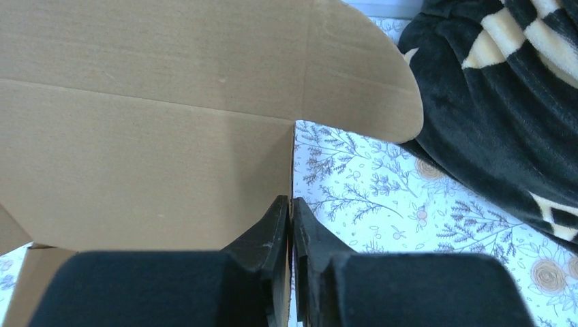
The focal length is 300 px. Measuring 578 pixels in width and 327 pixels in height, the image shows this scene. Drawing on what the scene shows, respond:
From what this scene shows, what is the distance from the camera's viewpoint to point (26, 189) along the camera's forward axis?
0.717 ft

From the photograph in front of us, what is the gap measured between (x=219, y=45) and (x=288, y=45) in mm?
29

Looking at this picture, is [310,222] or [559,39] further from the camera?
[559,39]

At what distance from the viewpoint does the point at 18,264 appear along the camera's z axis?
1.153 feet

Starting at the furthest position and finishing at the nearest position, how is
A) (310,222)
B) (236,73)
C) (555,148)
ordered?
(555,148)
(236,73)
(310,222)

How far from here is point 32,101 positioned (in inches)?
6.28

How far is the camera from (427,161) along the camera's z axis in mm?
383

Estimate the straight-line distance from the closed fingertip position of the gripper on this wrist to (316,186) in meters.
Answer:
0.23

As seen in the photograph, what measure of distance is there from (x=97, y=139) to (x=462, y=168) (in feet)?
1.19

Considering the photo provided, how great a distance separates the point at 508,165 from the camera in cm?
29.9

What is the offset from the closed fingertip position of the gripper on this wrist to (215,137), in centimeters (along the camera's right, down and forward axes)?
(-3.9, -3.4, 0.6)

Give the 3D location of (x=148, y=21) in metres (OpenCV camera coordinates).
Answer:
(-0.060, -0.060, 0.121)

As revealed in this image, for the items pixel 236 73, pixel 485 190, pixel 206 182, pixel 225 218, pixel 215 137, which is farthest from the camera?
pixel 485 190

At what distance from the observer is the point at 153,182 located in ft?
0.62

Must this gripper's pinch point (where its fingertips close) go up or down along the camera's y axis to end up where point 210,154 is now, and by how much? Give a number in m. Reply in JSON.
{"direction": "up", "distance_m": 0.025}

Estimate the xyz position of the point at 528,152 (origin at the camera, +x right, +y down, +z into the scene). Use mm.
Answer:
(226, -14, 279)

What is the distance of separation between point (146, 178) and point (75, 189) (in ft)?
0.21

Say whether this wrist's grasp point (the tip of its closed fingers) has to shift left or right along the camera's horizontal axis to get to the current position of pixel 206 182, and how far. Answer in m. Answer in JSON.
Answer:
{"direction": "left", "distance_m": 0.051}

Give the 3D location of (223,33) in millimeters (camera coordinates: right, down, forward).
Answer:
(-28, -55, 120)

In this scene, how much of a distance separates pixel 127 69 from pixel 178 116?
31mm

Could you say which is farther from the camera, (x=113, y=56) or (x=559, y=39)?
(x=559, y=39)

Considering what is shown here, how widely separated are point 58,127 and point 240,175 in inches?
4.33

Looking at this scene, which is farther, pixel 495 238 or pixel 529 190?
pixel 495 238

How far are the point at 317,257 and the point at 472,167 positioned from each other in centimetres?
33.3

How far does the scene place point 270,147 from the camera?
0.15m

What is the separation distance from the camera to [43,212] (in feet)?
0.79

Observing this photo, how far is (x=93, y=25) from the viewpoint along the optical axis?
126mm
